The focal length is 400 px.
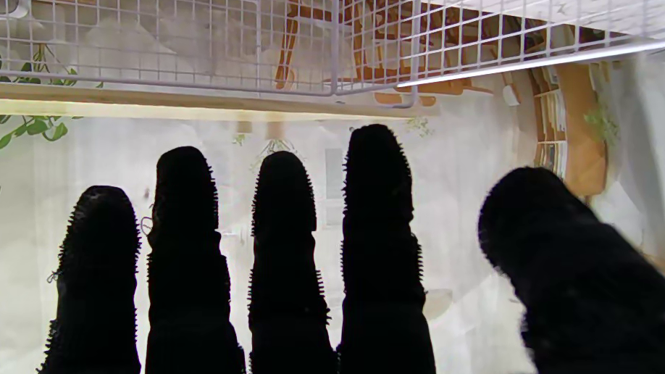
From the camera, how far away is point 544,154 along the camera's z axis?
39.71 inches

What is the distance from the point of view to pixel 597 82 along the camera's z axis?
1141 millimetres

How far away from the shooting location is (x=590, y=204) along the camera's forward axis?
111.2cm

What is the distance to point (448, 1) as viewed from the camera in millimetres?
596

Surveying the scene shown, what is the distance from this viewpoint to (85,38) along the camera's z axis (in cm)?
58.8

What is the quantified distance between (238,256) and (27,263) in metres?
0.33

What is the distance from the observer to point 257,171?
2.262ft

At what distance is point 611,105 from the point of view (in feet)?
3.81

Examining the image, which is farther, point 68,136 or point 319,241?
point 319,241

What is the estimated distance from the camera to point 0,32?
545 mm

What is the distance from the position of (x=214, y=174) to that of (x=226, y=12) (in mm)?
290

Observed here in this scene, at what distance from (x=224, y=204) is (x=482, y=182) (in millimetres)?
563

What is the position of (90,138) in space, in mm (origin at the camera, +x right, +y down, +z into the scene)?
(-385, -76, 586)

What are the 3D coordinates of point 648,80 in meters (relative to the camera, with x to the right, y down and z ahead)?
(0.898, -0.306, 1.228)

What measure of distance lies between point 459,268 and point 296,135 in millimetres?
449

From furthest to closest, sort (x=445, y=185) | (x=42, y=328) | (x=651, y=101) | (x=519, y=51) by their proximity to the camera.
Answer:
(x=651, y=101) → (x=519, y=51) → (x=445, y=185) → (x=42, y=328)

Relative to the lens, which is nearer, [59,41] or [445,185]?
[59,41]
